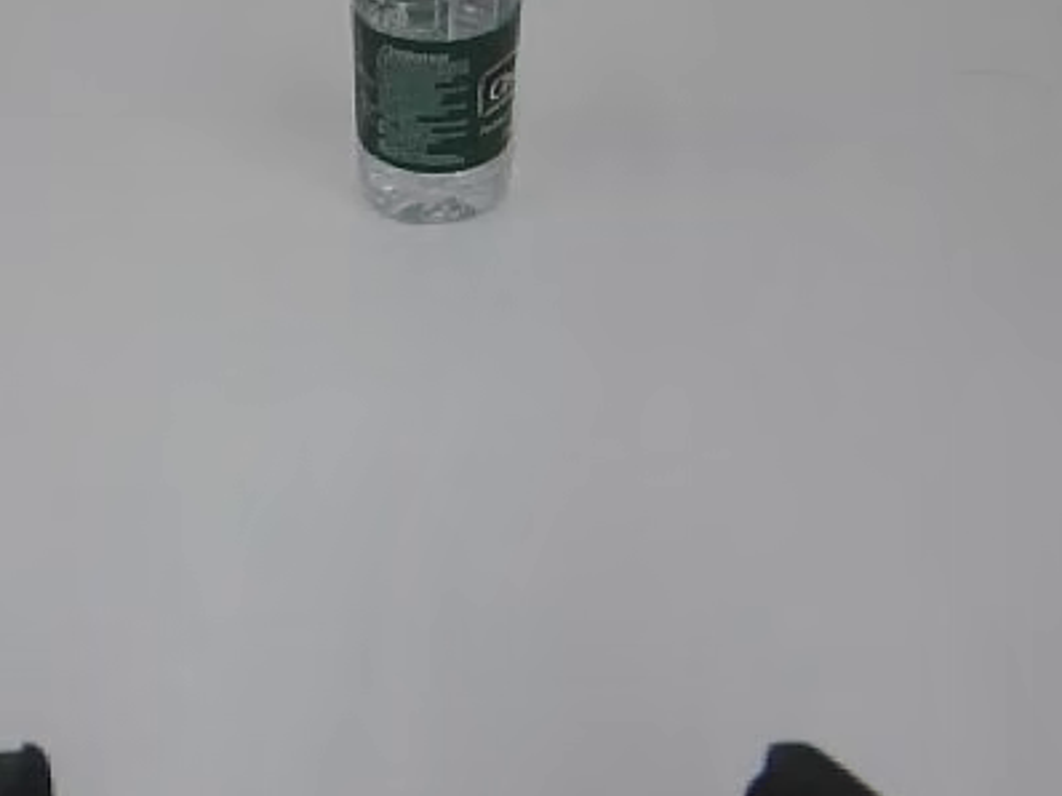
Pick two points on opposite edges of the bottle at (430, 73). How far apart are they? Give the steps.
Physical size ≈ 5.8 cm
Endpoints: (353, 73), (516, 73)
Apparent size = 516 - 353 = 163 px
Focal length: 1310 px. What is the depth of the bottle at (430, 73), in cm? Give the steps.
Depth = focal length × physical size / apparent size = 1310 × 5.8 / 163 = 46.6 cm
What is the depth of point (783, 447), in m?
0.437
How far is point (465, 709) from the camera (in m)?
0.376
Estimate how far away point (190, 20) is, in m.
0.591
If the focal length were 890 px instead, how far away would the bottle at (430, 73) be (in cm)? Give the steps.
Depth = focal length × physical size / apparent size = 890 × 5.8 / 163 = 31.7 cm
